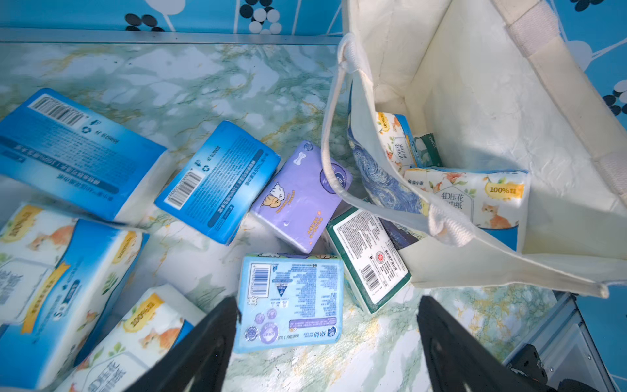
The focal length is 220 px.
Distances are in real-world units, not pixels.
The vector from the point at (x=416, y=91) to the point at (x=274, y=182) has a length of 30.9 cm.
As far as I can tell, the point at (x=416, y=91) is 41.1 cm from the camera.
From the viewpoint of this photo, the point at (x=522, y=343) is 47.3 cm away.
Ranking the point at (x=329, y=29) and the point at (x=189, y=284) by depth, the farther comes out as the point at (x=329, y=29).
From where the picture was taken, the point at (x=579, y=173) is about 25.7 cm away.
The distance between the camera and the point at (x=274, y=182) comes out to 30.4 cm.
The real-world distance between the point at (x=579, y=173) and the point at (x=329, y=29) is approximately 49.6 cm.
